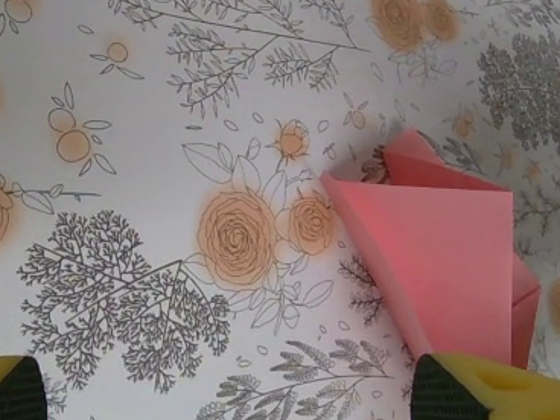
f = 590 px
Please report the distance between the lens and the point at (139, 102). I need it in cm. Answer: I'd say 22.4 cm.
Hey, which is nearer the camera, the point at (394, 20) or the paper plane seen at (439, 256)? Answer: It looks like the paper plane seen at (439, 256) is nearer.
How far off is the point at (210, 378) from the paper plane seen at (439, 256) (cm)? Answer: Somewhere around 10.6 cm.
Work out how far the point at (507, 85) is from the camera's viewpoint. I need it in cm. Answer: Its depth is about 40.3 cm.
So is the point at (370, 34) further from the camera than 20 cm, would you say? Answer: Yes.
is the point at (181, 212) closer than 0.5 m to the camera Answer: Yes.
